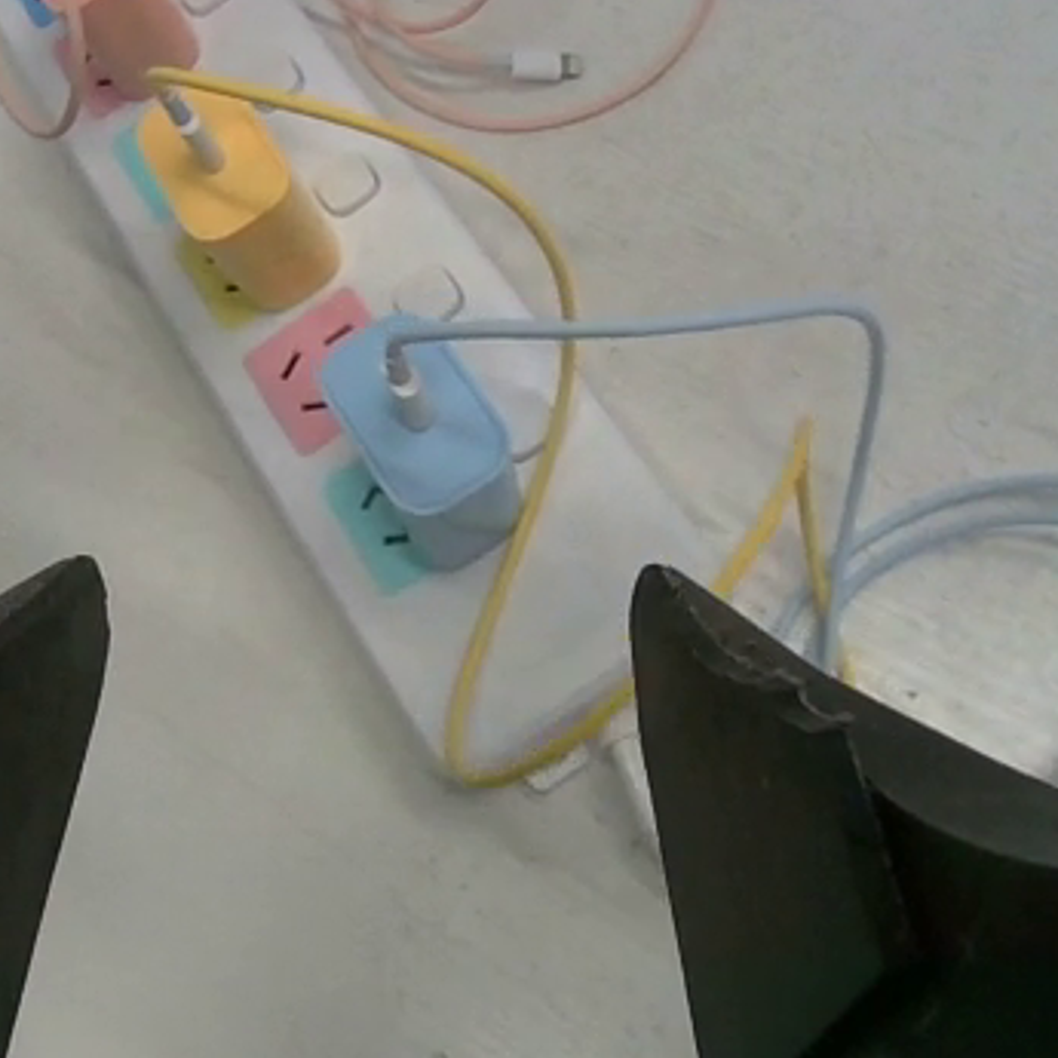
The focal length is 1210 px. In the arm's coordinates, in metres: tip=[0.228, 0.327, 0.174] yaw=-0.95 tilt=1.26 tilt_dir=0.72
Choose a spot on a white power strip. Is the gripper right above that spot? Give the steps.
White power strip: at (608, 522)
Going straight down, the gripper lands at: (542, 732)
Offset right in the picture ≈ 0.017 m
Offset up in the picture ≈ 0.046 m
Picture right, in the arm's axes = (cos(yaw), sin(yaw)) = (cos(-0.95), sin(-0.95)) = (0.582, -0.813)
Picture up, in the arm's axes = (-sin(yaw), cos(yaw)) = (0.813, 0.582)
Move = offset right · picture right + offset up · picture up = 0.017 · (0.582, -0.813) + 0.046 · (0.813, 0.582) = (0.047, 0.013) m
Goal = tip + move = (0.228, 0.327) + (0.047, 0.013) = (0.275, 0.340) m
Length of the move = √(0.047² + 0.013²) = 0.049 m
Lined up (within 0.02 m)? 0.049 ≥ 0.02, so no
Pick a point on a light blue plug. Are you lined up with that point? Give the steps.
Light blue plug: at (446, 473)
Going straight down, the gripper lands at: (542, 732)
Offset right in the picture ≈ -0.009 m
Offset up in the picture ≈ 0.044 m
Picture right, in the arm's axes = (cos(yaw), sin(yaw)) = (cos(-0.95), sin(-0.95)) = (0.582, -0.813)
Picture up, in the arm's axes = (-sin(yaw), cos(yaw)) = (0.813, 0.582)
Move = offset right · picture right + offset up · picture up = -0.009 · (0.582, -0.813) + 0.044 · (0.813, 0.582) = (0.031, 0.033) m
Goal = tip + move = (0.228, 0.327) + (0.031, 0.033) = (0.259, 0.360) m
Length of the move = √(0.031² + 0.033²) = 0.045 m
Lined up (within 0.02 m)? 0.045 ≥ 0.02, so no
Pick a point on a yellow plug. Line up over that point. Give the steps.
Yellow plug: at (246, 213)
Going straight down, the gripper lands at: (542, 732)
Offset right in the picture ≈ -0.055 m
Offset up in the picture ≈ 0.111 m
Picture right, in the arm's axes = (cos(yaw), sin(yaw)) = (cos(-0.95), sin(-0.95)) = (0.582, -0.813)
Picture up, in the arm's axes = (-sin(yaw), cos(yaw)) = (0.813, 0.582)
Move = offset right · picture right + offset up · picture up = -0.055 · (0.582, -0.813) + 0.111 · (0.813, 0.582) = (0.058, 0.109) m
Goal = tip + move = (0.228, 0.327) + (0.058, 0.109) = (0.286, 0.436) m
Length of the move = √(0.058² + 0.109²) = 0.123 m
Already lined up (within 0.02 m)? 0.123 ≥ 0.02, so no
